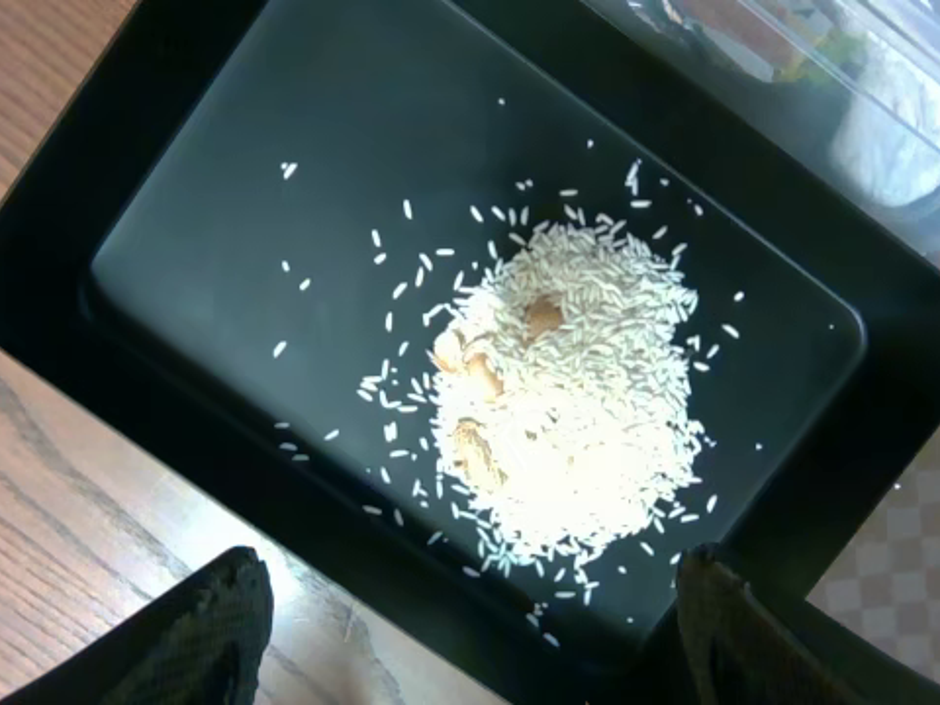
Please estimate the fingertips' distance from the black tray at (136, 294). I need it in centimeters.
18.5
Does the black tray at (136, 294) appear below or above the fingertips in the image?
above
